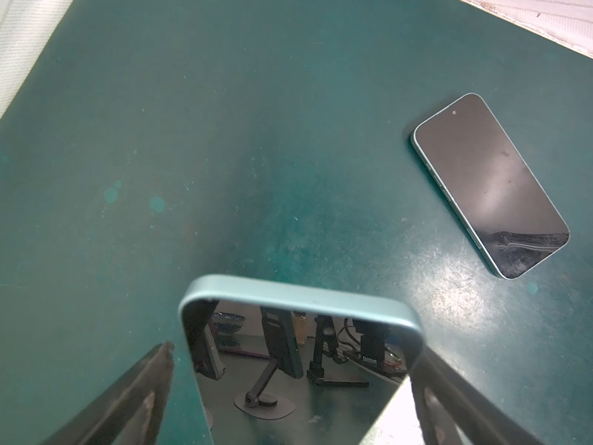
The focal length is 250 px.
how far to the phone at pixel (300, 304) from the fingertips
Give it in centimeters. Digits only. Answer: 4.1
